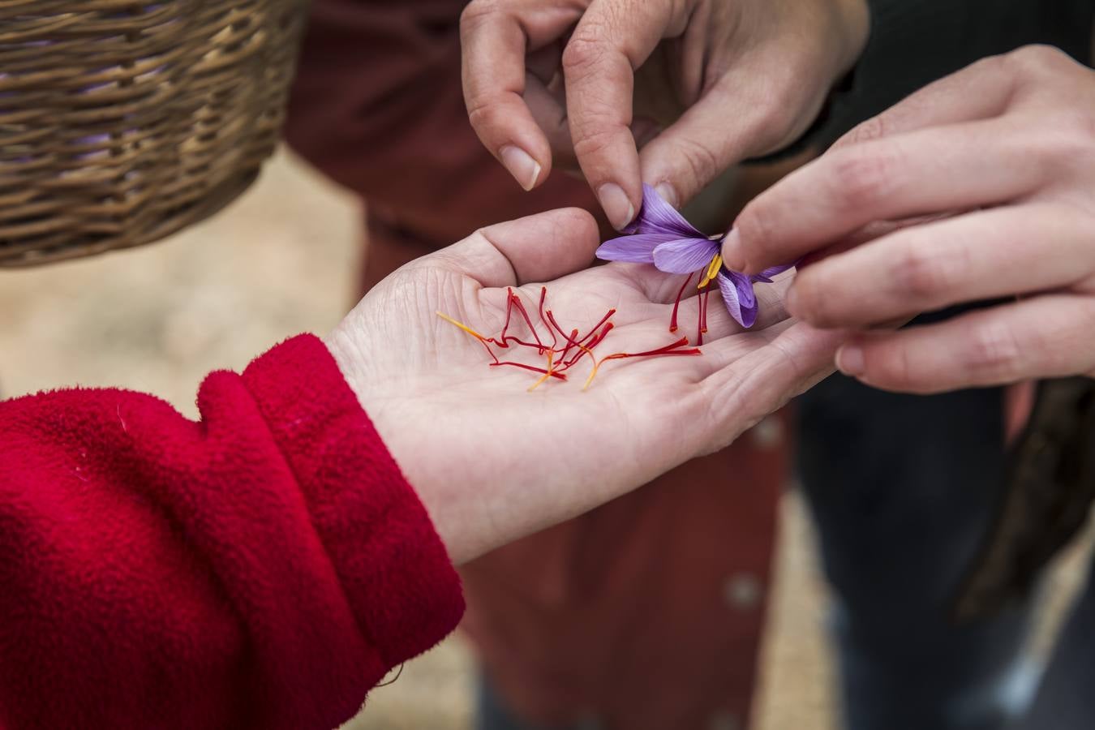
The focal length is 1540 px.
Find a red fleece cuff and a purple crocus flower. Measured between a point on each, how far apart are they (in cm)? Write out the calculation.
Red fleece cuff: at (358, 503), depth ≈ 39.9 cm
Purple crocus flower: at (687, 255), depth ≈ 45.7 cm
Difference across the image ≈ 11.4 cm
Depth difference = 45.7 - 39.9 = 5.8 cm
Distance = sqrt(difference across the image^2 + depth difference^2) = sqrt(11.4^2 + 5.8^2) = 12.8 cm
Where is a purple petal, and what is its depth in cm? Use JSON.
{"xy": [633, 247], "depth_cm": 46.3}
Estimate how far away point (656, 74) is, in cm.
49.5
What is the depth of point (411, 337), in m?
0.448
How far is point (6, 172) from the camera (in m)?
0.442
